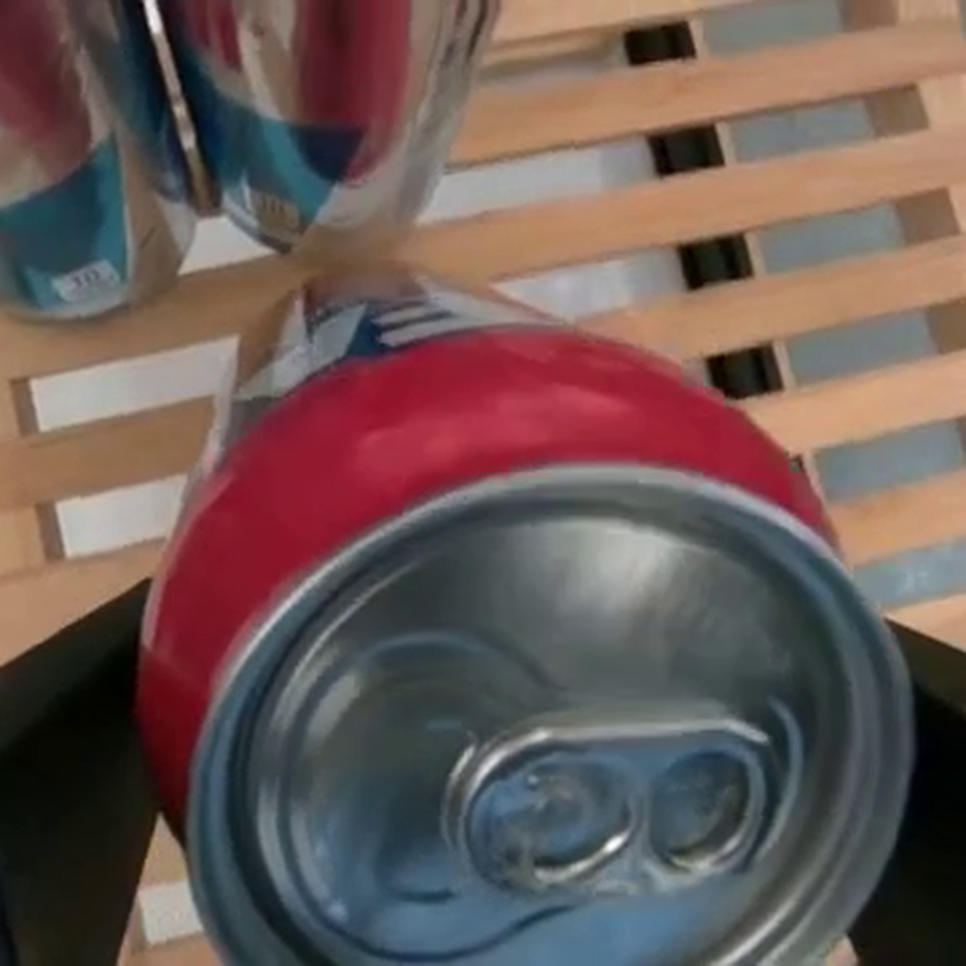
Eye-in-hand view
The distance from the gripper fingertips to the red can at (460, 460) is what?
Roughly 4.8 centimeters
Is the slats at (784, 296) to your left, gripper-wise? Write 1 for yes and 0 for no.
0
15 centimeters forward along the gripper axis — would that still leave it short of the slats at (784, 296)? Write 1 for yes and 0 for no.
0
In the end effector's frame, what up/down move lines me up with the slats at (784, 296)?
2.6 centimeters up
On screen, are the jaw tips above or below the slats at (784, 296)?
Below
